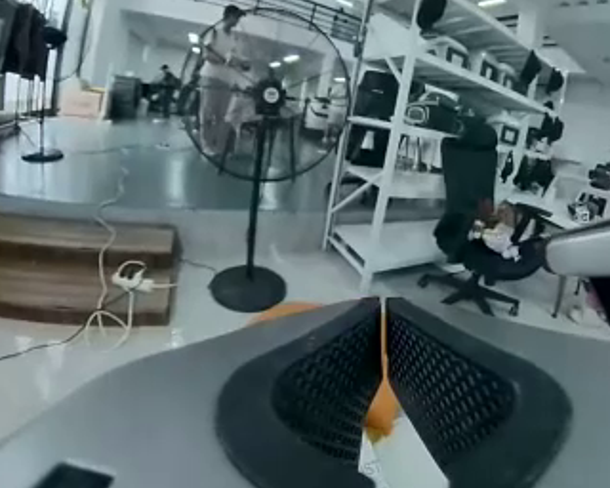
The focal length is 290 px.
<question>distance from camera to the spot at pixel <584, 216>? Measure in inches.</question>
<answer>around 49.6 in</answer>
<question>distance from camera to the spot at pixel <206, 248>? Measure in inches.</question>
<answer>around 79.4 in</answer>
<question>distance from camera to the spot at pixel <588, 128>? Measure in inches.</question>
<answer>around 143.0 in</answer>
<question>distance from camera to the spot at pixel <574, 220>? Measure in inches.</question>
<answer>around 52.0 in</answer>
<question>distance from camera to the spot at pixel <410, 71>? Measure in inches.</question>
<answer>around 48.6 in</answer>
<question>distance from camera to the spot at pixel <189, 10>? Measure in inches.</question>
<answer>around 213.6 in</answer>
